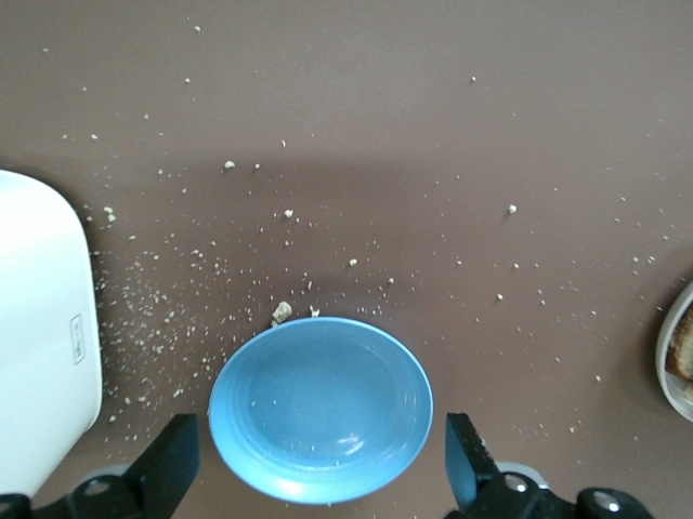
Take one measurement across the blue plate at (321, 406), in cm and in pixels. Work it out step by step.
Actual size: about 19.6 cm
Opposite edges: (209, 410), (432, 410)
Size in the image = 432 - 209 = 223 px
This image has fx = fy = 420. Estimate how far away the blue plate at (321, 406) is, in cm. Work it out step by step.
Distance = focal length * actual size / size in the image = 420 * 19.6 / 223 = 36.9 cm
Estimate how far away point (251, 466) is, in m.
0.391
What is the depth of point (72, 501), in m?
0.098
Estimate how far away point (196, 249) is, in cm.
33.8
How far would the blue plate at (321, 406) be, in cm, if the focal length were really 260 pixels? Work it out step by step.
Distance = focal length * actual size / size in the image = 260 * 19.6 / 223 = 22.9 cm
